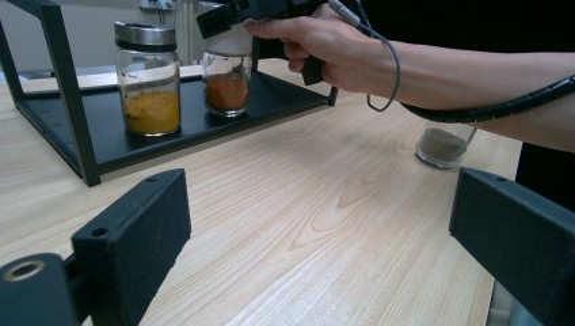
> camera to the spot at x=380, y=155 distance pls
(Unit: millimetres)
About 401 mm.
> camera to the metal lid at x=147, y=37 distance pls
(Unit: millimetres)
About 282 mm.
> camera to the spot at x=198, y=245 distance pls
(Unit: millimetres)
About 217 mm.
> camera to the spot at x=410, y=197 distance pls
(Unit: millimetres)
About 319 mm.
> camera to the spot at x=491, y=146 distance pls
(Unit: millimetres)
About 510 mm.
